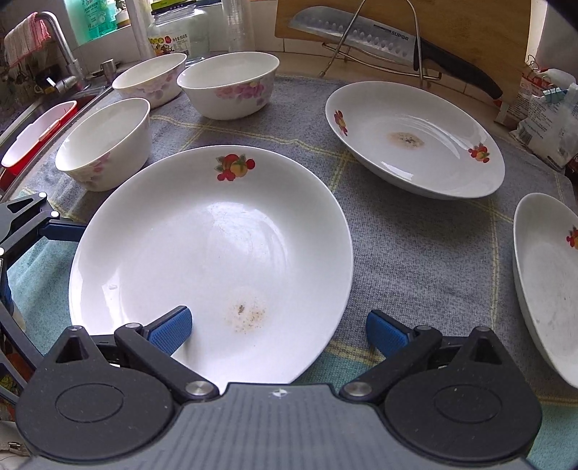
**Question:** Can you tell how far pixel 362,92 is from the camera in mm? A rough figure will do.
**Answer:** about 243 mm

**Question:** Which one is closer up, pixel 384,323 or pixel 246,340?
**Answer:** pixel 384,323

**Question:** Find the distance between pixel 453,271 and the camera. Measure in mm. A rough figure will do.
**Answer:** about 161 mm

